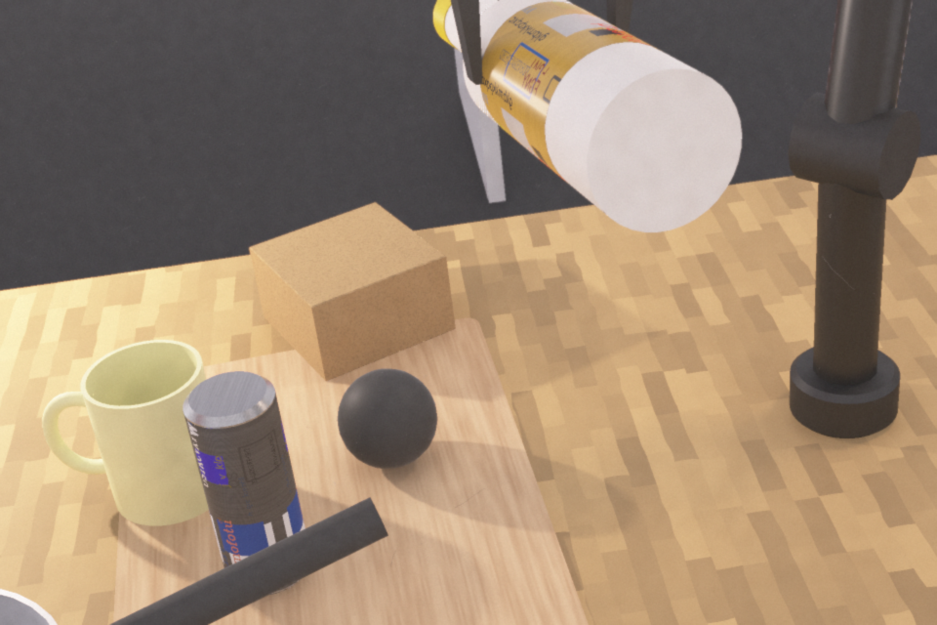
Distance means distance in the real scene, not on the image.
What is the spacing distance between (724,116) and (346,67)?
345.7 cm

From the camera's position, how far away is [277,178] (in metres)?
3.32

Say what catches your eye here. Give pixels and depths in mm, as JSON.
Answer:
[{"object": "box", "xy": [353, 289], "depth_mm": 1020}, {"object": "mug", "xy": [139, 433], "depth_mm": 877}]

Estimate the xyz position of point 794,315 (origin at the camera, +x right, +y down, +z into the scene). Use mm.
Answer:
(244, 3, 1053)

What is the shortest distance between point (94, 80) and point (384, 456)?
10.933ft

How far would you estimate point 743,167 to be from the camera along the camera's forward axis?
3.11 metres

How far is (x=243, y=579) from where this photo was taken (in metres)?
0.70

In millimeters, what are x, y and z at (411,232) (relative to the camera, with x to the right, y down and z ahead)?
(-44, -62, 1085)

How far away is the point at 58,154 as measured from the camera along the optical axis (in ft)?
11.72

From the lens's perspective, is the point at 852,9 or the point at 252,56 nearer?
the point at 852,9

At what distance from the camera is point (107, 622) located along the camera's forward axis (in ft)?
2.78

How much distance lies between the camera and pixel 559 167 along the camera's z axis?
1.704 ft

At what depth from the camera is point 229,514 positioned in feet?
2.67

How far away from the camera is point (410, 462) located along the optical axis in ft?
3.04

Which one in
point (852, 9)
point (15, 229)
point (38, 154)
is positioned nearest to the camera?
point (852, 9)

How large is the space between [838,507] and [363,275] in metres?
0.38

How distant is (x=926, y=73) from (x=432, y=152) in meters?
1.23

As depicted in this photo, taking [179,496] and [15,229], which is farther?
[15,229]
